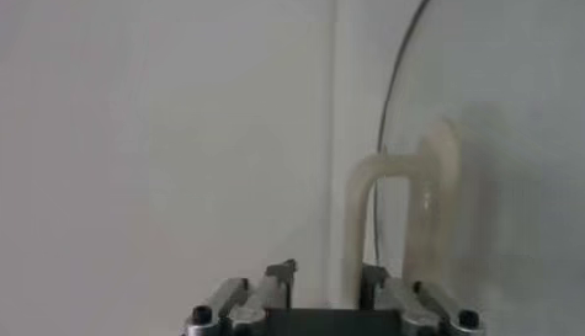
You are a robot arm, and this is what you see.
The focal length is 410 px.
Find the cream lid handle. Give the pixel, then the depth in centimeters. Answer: 393,214, 29.0 centimeters
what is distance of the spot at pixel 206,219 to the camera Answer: 51.0 centimeters
